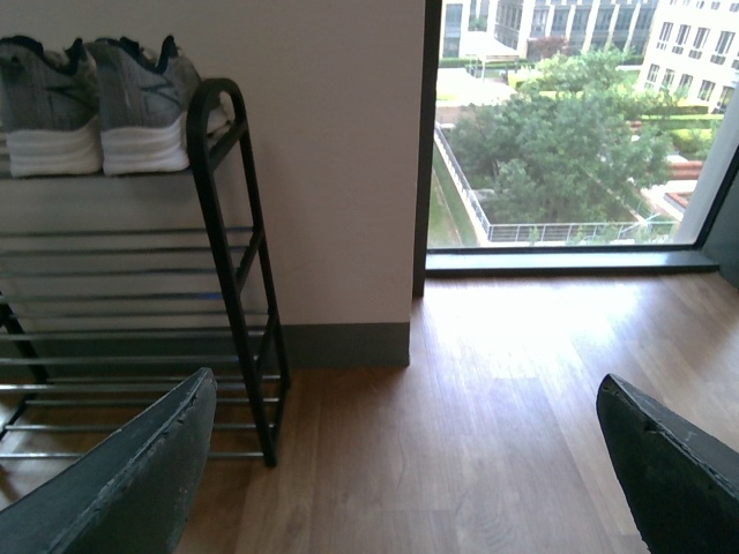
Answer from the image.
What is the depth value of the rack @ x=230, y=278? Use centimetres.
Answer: The rack @ x=230, y=278 sits about 52.6 centimetres away.
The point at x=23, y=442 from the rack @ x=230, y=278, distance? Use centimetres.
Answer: Around 57.1 centimetres, point to point.
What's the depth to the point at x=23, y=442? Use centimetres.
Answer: Close to 77.7 centimetres.
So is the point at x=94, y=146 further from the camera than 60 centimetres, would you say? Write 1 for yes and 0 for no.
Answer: 0
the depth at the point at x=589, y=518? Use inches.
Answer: It's 26.7 inches away.
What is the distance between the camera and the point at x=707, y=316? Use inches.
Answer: Around 43.1 inches.
